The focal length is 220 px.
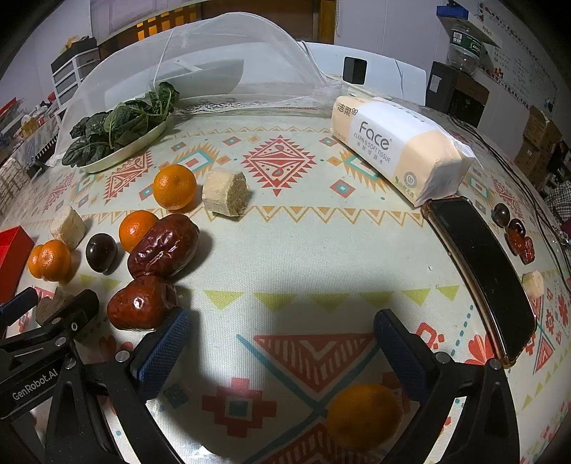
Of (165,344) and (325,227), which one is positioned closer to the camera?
(165,344)

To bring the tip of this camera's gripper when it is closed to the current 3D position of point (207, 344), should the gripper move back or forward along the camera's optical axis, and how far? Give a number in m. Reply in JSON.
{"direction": "back", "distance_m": 0.024}

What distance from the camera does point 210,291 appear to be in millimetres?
123

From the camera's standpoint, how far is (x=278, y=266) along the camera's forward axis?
134 mm

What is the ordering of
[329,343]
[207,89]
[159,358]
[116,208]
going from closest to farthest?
[159,358] < [329,343] < [116,208] < [207,89]

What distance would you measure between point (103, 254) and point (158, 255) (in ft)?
0.192

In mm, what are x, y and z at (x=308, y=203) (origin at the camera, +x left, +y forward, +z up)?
(-20, 167, 33)

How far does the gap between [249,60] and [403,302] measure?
1.276 feet

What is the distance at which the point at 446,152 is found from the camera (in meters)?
0.128

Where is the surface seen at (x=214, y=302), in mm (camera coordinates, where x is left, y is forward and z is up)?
(39, 119, -32)

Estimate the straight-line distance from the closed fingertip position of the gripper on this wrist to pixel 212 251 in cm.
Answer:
5.9

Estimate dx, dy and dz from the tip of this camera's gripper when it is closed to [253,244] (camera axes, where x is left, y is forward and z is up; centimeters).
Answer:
(2.0, 1.5, 3.8)

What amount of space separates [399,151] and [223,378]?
0.201m

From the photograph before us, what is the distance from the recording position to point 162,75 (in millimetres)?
236

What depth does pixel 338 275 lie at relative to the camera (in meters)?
0.130

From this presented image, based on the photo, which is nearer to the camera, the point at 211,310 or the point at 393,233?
the point at 211,310

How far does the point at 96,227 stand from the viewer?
0.510 feet

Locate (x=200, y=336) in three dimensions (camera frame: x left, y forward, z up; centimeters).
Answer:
(4.5, 10.7, -4.9)

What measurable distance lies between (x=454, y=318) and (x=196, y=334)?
0.163 meters

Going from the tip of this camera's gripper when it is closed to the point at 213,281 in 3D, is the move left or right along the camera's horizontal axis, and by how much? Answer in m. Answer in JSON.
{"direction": "left", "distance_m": 0.042}

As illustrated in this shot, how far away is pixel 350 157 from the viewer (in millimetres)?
212

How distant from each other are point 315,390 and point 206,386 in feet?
0.182

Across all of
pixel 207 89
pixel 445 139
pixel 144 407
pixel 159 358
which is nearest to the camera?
pixel 144 407

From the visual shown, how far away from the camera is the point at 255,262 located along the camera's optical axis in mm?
136

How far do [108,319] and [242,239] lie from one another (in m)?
0.112

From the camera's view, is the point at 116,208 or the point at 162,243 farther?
the point at 116,208

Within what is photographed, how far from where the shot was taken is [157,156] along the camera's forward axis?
223 millimetres
